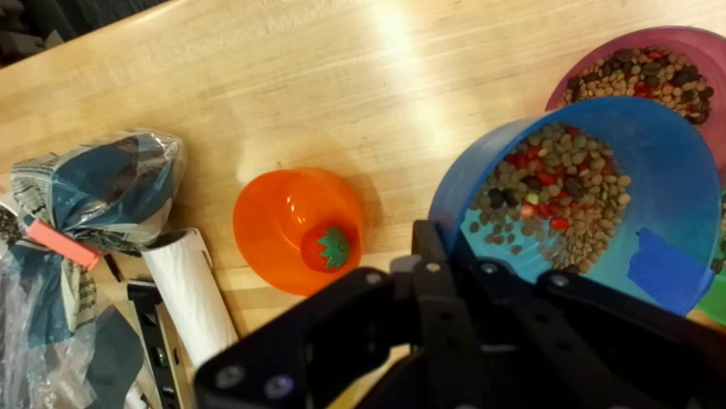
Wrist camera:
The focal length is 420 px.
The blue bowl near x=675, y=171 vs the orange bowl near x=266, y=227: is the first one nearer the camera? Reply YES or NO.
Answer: YES
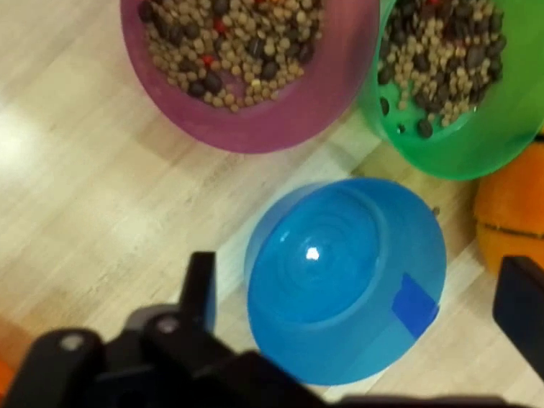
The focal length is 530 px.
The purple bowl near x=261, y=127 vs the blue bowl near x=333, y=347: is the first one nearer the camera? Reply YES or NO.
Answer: YES
